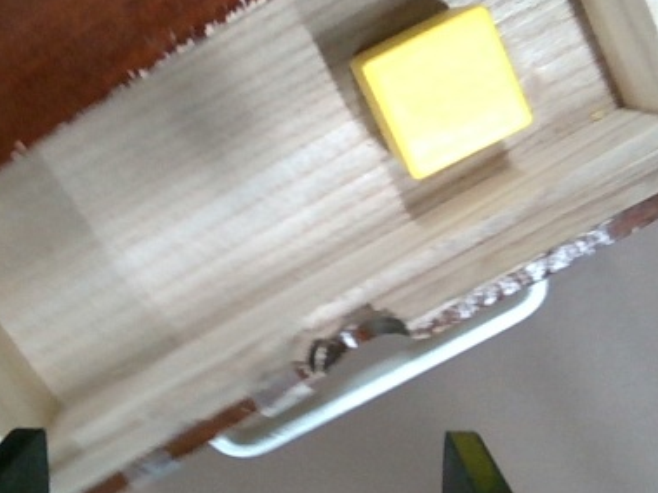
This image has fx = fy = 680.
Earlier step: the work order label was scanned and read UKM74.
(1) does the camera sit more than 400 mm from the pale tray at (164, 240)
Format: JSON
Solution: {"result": false}
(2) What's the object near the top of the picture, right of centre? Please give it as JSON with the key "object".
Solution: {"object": "yellow cube"}
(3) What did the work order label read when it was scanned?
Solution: UKM74
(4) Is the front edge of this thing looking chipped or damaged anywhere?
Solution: Yes, it's chipped.
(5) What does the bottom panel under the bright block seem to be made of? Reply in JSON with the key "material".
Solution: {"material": "wood"}
